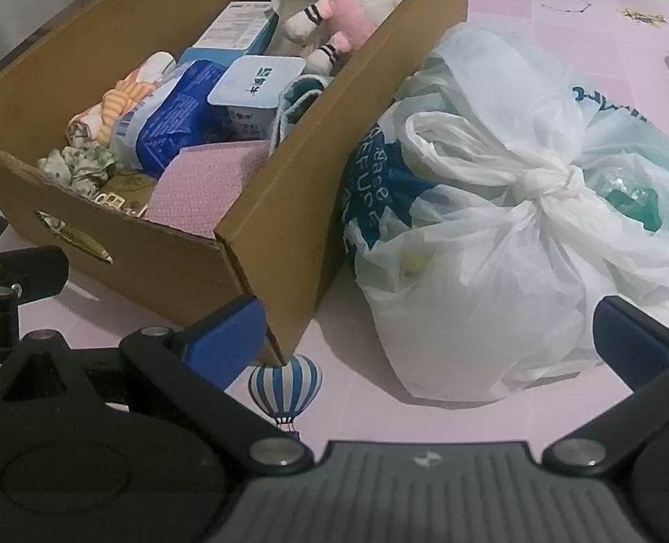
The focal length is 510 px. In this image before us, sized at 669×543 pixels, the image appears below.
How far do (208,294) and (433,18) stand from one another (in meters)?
0.283

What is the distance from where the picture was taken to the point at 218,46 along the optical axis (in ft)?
1.541

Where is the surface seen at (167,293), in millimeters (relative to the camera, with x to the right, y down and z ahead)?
(-99, 15, 296)

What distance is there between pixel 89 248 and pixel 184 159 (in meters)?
0.099

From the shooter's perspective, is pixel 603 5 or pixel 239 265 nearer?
pixel 239 265

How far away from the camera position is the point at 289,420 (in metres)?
0.288

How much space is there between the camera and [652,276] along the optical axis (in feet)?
0.782

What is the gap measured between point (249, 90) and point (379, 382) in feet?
0.752

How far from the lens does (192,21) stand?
51.2 cm

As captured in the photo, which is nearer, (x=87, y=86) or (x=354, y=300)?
(x=354, y=300)

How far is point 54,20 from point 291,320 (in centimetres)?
165.2

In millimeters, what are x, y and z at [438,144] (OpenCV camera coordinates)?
(58, -72, 284)

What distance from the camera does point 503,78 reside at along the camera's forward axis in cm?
28.9

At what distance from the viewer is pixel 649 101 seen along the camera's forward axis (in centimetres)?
43.5

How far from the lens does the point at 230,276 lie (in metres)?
0.238

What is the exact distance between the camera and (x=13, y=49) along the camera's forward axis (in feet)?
4.187

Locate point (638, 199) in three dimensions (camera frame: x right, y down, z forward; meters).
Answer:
(0.175, -0.038, 0.262)

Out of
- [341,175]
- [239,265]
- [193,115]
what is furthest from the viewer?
[193,115]

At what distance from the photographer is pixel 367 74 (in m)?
0.302

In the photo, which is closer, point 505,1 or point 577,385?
point 577,385

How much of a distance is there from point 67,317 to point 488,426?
0.963 feet

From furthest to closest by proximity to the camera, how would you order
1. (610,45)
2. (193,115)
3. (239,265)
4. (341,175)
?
(610,45) > (193,115) > (341,175) > (239,265)

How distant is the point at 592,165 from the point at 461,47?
116 mm
